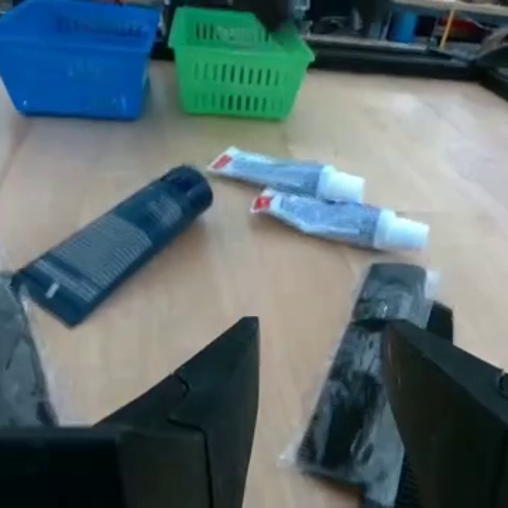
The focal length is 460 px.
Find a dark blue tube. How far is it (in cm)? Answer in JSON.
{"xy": [110, 247], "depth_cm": 21.2}
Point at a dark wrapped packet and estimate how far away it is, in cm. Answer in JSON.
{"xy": [364, 369], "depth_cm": 18.7}
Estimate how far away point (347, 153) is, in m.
0.364
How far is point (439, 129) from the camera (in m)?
0.435
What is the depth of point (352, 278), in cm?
23.8
